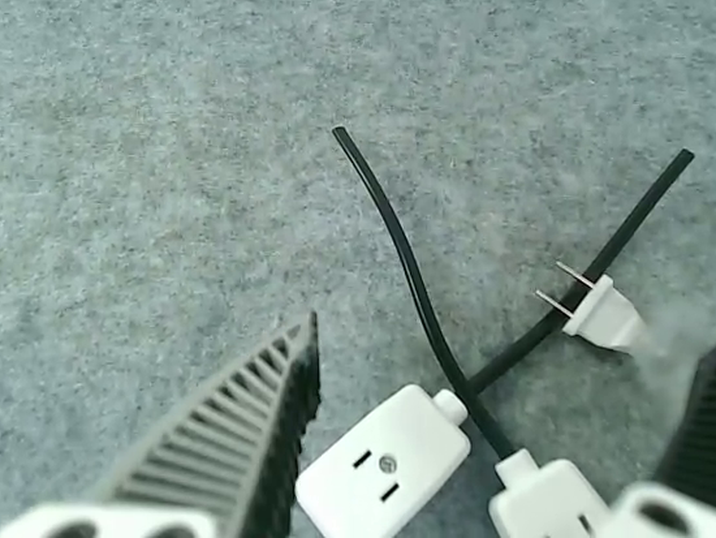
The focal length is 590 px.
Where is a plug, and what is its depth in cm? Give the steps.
Pixel: (374, 480)
Opposite edges: (354, 426), (424, 505)
Size in pixels = sqrt((424 - 354)^2 + (505 - 426)^2) = 106 px
Actual size: about 3.0 cm
Distance from the camera = focal length * actual size / size in pixels = 590 * 3.0 / 106 = 16.7 cm
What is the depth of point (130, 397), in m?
0.207
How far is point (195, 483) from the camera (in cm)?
7.8
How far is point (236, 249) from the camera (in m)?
0.231
